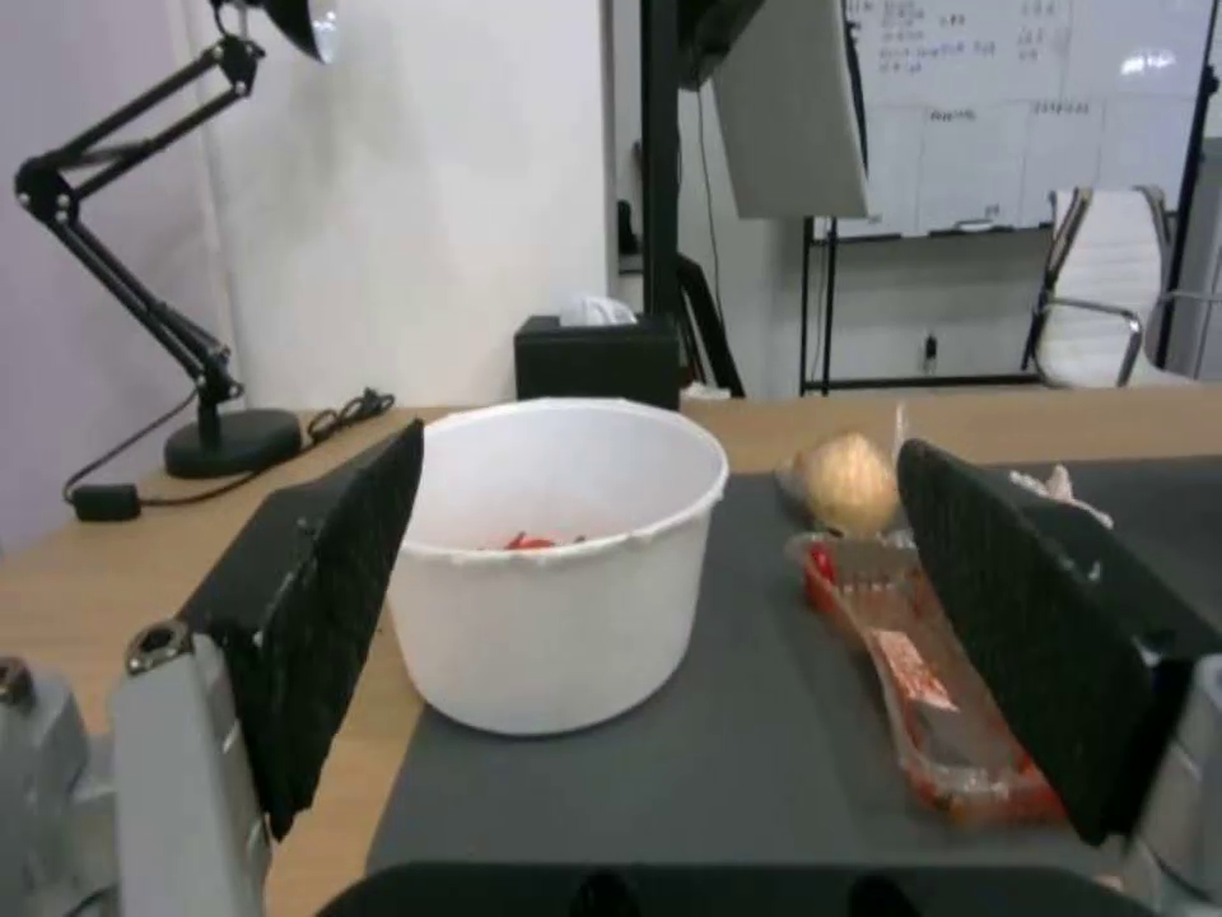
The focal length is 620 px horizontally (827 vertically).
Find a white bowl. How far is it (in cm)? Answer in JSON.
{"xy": [519, 641], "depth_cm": 30.8}
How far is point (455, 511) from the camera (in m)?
0.46
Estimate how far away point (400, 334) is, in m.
0.88
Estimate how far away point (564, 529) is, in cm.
49.2
